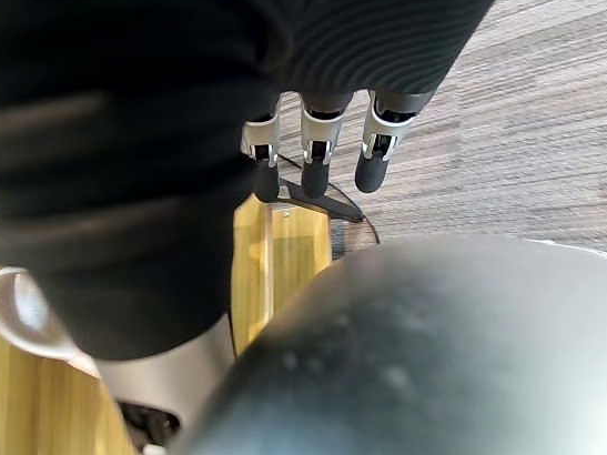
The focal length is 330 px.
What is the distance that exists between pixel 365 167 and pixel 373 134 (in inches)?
1.26

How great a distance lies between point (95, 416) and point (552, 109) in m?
0.68

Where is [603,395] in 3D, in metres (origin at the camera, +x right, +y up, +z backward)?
(0.079, -0.044, -0.087)

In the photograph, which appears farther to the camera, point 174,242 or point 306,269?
point 306,269

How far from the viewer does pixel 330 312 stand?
94mm

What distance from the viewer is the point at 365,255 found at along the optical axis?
4.97 inches

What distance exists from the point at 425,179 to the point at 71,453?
1.973ft

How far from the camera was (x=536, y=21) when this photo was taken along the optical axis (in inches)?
19.76

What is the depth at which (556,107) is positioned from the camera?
48.0 centimetres

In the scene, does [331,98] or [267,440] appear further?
[331,98]

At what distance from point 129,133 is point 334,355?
6.8 centimetres

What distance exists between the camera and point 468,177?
0.53 meters

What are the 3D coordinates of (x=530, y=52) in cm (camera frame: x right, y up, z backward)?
(34.0, 26.1, -50.2)

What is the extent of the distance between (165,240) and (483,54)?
0.64 meters

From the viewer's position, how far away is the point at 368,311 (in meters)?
0.10

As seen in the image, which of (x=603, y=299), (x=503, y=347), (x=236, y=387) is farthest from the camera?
(x=603, y=299)

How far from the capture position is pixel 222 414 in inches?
2.60

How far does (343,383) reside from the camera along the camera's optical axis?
77 mm

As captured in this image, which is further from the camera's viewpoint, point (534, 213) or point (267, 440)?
point (534, 213)

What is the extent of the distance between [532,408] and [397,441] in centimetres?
3.7

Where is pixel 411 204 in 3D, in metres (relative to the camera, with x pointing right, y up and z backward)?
(0.187, 0.039, -0.581)

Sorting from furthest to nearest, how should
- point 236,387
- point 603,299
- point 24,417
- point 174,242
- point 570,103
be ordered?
point 570,103, point 24,417, point 603,299, point 236,387, point 174,242

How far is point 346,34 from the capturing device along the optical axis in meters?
0.06
